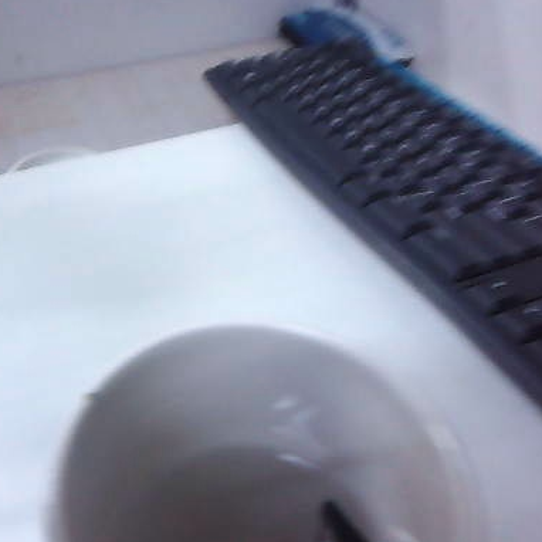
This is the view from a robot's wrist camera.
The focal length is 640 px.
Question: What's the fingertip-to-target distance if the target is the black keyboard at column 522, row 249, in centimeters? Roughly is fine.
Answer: Measured at the fingertips, my distance to the black keyboard at column 522, row 249 is 29 centimeters.

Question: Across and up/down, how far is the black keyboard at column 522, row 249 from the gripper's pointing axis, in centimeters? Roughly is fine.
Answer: In gripper coordinates, pointing the fingers straight at the black keyboard at column 522, row 249 calls for a shift of 17 centimeters to the right and 8 centimeters down.

